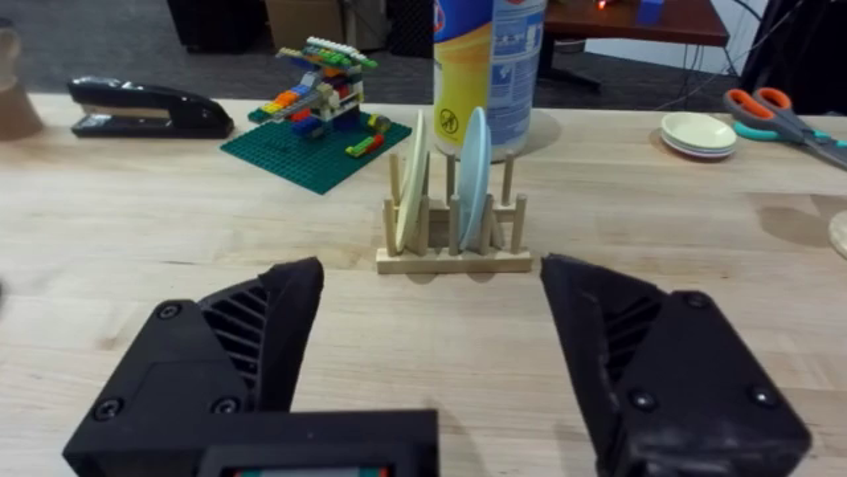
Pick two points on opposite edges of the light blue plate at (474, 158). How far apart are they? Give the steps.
True span ~ 10.7 cm
Edges: (466, 248), (480, 107)
Span in the image = sqrt((480 - 466)**2 + (248 - 107)**2) = 142 px
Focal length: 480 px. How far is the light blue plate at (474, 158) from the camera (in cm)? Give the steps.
Distance = focal length * true span / span in the image = 480 * 10.7 / 142 = 36.2 cm
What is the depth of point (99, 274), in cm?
40.2
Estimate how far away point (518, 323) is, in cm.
36.3
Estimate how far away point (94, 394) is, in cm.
31.8
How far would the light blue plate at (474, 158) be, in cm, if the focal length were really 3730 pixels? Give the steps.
Distance = focal length * true span / span in the image = 3730 * 10.7 / 142 = 281.1 cm
